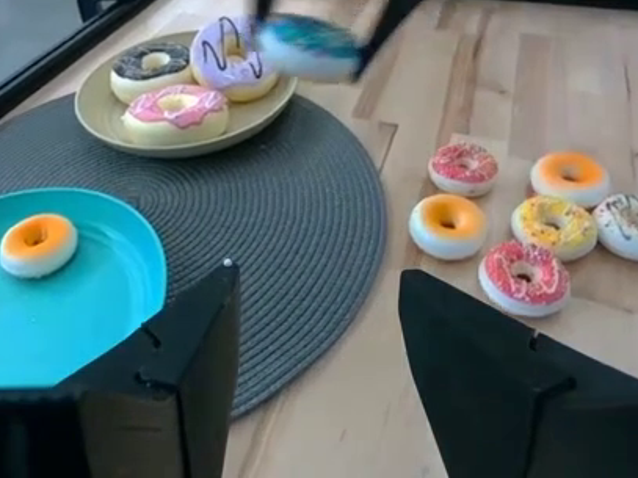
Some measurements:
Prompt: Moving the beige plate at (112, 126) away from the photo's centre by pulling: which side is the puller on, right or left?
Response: left

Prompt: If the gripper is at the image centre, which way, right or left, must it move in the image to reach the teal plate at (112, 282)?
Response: left

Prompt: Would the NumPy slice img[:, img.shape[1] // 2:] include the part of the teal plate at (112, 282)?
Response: no

